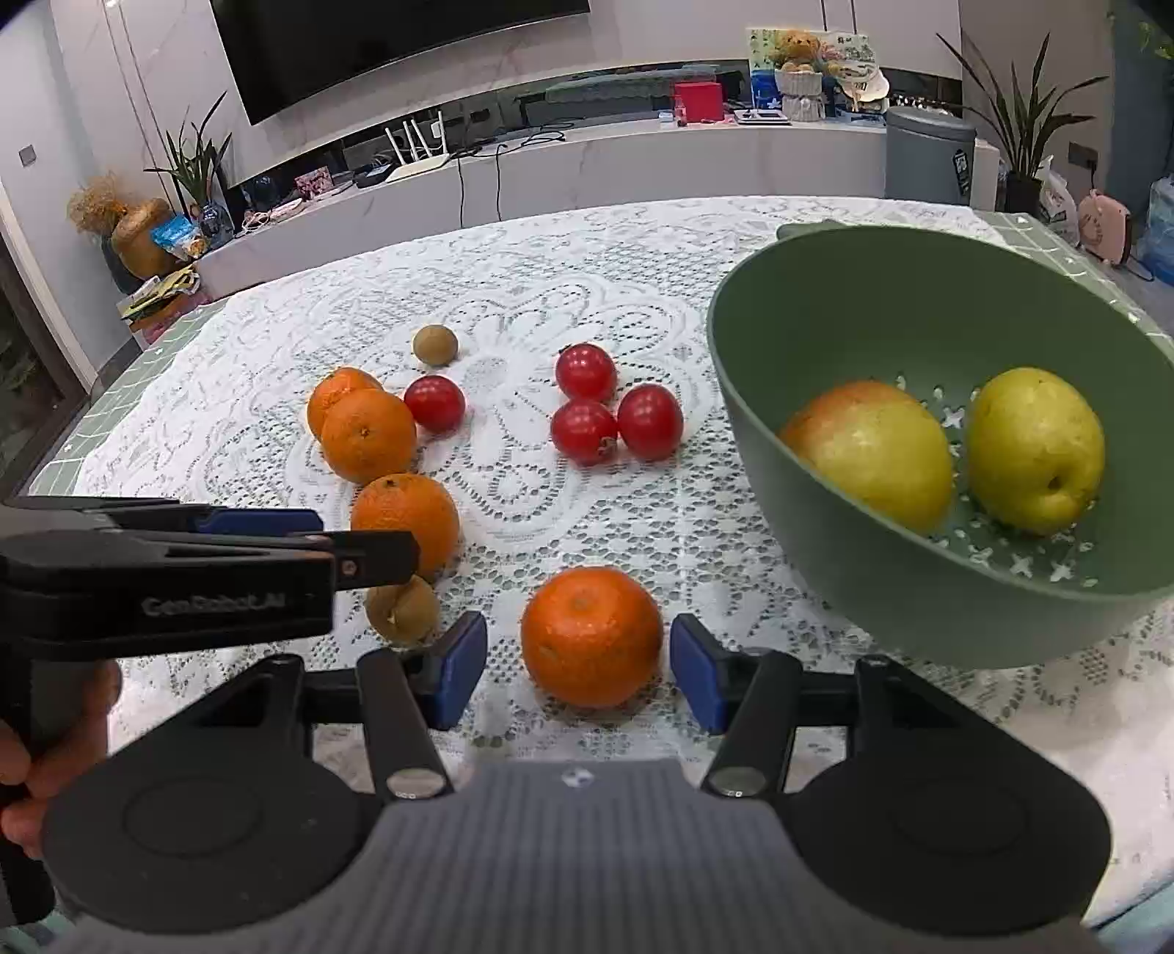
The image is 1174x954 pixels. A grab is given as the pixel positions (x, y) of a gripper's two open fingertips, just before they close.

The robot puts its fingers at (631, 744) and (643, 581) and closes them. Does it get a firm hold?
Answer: No

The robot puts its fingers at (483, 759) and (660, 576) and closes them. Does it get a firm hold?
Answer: No

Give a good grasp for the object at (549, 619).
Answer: [[575, 560], [579, 782]]

